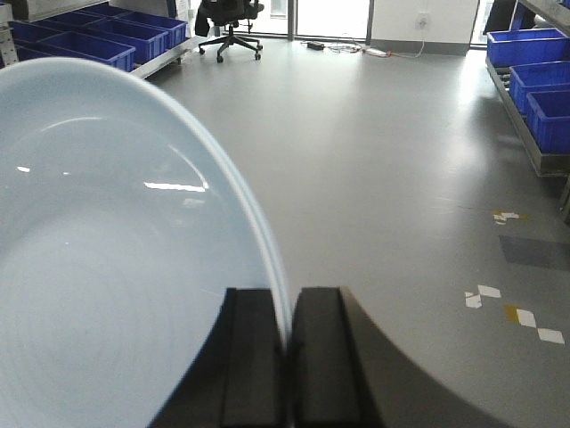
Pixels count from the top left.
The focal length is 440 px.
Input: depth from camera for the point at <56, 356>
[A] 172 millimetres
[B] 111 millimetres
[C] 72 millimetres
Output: [A]
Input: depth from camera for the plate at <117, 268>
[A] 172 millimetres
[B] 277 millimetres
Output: [A]
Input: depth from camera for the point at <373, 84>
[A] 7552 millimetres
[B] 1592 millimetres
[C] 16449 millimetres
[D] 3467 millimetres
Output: [D]
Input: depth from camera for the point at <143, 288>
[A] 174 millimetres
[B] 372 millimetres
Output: [A]
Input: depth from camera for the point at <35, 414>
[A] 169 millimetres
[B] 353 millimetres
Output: [A]
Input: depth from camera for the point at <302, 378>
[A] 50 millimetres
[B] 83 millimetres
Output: [B]
